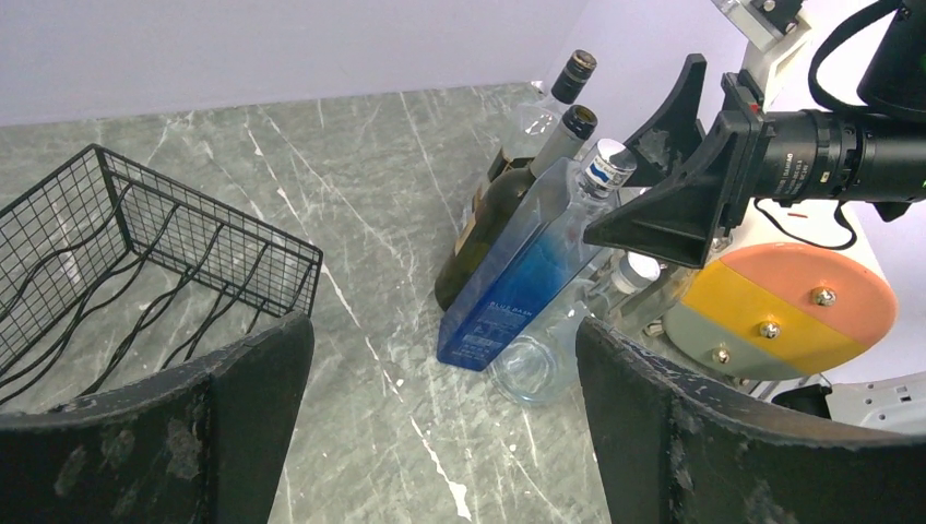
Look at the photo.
**Would it be a mistake to say the white cap at <612, 166> is bigger than the blue bottle at <538, 255>?
Options: yes | no**
yes

**Sorting objects by depth in ascending order, with depth measured from the camera, which comes first, the black cap at <580, 66> or the white cap at <612, 166>?
Options: the black cap | the white cap**
the white cap

